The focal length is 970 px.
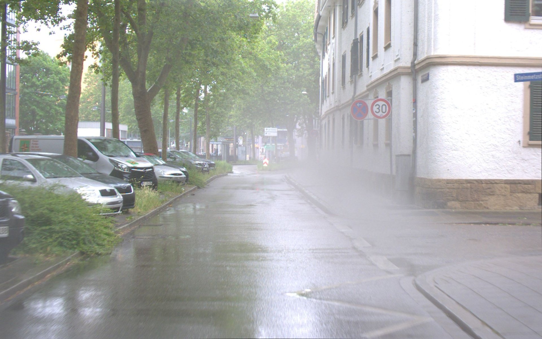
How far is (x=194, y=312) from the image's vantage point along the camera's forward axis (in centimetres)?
922

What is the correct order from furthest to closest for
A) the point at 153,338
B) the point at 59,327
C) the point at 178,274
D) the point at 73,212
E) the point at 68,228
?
the point at 73,212, the point at 68,228, the point at 178,274, the point at 59,327, the point at 153,338

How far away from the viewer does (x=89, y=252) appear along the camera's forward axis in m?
14.1

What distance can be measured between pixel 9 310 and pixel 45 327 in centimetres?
90

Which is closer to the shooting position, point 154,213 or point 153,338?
point 153,338

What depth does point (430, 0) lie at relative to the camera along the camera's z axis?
1010 inches

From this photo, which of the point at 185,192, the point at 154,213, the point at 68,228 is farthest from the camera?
the point at 185,192

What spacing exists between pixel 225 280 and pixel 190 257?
2900 millimetres

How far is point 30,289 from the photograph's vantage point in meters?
10.7

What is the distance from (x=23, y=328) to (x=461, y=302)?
4.24m

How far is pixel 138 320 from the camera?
869 centimetres

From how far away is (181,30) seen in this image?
140ft

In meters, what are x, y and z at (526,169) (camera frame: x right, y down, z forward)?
(6.46, 0.09, 24.25)

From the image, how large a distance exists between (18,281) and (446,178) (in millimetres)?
15212

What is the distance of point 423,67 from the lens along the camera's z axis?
2677 cm

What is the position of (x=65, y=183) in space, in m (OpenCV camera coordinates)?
(-3.58, 0.30, 16.98)

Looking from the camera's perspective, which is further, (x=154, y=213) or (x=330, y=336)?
(x=154, y=213)

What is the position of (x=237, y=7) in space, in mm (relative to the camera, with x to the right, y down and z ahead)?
(-1474, -7370, 45385)

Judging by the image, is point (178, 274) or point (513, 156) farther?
point (513, 156)

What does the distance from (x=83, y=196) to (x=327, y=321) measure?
26.9 feet

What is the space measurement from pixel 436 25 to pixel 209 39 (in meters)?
22.9

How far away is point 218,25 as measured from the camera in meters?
43.7

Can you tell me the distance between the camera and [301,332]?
8.19 meters
